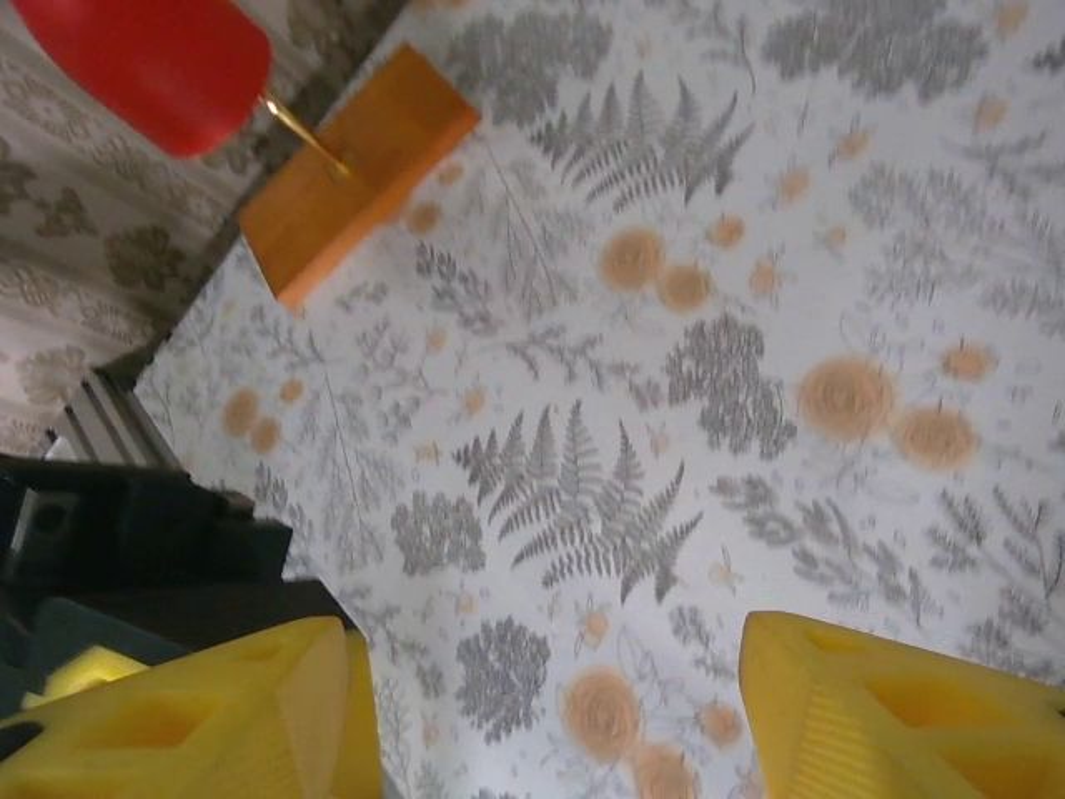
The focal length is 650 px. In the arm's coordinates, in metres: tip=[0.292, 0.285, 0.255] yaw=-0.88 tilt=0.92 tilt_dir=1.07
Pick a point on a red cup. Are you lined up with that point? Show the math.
Red cup: pixel (150, 59)
Going straight down, the gripper lands at: (778, 656)
Offset right in the picture ≈ -0.201 m
Offset up in the picture ≈ 0.253 m
Picture right, in the arm's axes = (cos(yaw), sin(yaw)) = (cos(-0.88), sin(-0.88)) = (0.637, -0.771)
Picture up, in the arm's axes = (-sin(yaw), cos(yaw)) = (0.771, 0.637)
Move = offset right × picture right + offset up × picture up = -0.201 × (0.637, -0.771) + 0.253 × (0.771, 0.637) = (0.067, 0.316) m
Goal = tip + move = (0.292, 0.285) + (0.067, 0.316) = (0.359, 0.601) m
Length of the move = √(0.067² + 0.316²) = 0.323 m
Lined up (within 0.02 m)? 0.323 ≥ 0.02, so no
